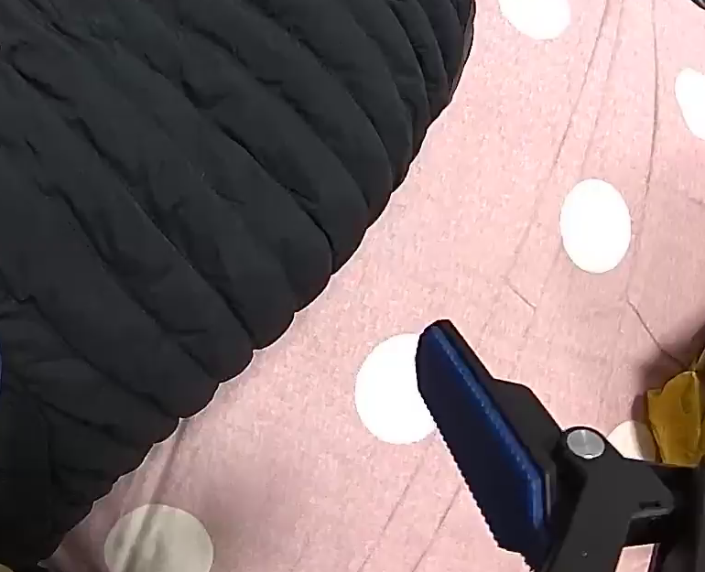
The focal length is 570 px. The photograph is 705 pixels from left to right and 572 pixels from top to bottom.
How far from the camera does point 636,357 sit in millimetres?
415

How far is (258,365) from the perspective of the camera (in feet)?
1.111

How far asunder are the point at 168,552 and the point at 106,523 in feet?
0.141

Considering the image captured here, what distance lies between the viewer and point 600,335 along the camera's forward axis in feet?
1.332

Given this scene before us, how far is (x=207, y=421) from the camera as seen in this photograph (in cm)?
33.0

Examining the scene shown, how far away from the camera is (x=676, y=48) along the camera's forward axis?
0.455 m

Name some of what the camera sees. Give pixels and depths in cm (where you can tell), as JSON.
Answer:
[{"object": "black quilted jacket", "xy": [169, 54]}, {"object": "yellow cloth", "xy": [682, 401]}, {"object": "pink polka-dot bed", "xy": [573, 309], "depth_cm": 40.1}]

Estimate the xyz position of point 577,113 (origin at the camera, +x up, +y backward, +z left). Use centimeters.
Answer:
(12.6, -41.5, -18.7)

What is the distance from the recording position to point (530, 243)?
1.293 feet

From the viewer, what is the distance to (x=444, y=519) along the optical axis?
36.7 centimetres

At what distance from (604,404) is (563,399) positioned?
43 mm

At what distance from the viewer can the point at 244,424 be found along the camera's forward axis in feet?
1.102

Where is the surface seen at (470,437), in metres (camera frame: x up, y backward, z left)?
(-0.028, -0.099, -0.022)

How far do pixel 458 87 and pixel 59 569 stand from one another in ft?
1.412

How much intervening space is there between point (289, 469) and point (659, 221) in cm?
34.8
